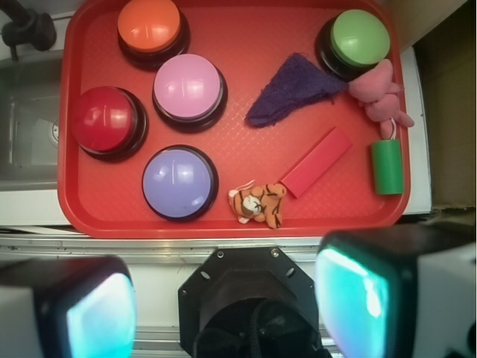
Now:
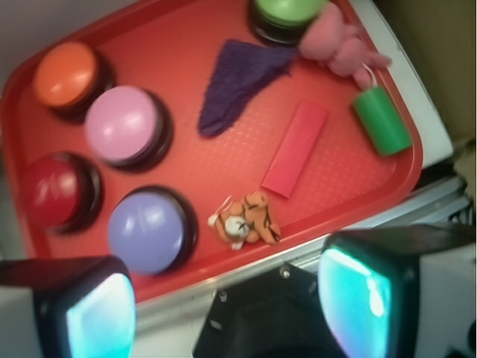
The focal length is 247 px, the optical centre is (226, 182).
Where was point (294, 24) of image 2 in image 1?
[353, 64]
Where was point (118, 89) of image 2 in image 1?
[194, 56]
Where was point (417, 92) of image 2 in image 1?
[421, 155]
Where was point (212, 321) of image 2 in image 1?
[202, 272]
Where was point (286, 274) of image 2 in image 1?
[275, 254]
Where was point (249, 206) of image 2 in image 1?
[268, 193]
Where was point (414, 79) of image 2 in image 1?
[423, 144]
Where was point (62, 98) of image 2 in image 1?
[139, 42]
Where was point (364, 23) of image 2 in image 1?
[405, 86]
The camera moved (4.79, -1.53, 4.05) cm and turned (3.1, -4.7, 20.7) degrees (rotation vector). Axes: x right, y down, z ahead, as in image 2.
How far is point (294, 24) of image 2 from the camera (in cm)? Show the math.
In image 1: (353, 64)
Lens distortion: too large to triangulate
Depth by eye ≈ 22.6 cm
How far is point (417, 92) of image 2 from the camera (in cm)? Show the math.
In image 1: (421, 155)
Lens distortion: too large to triangulate
Depth by eye ≈ 24.4 cm
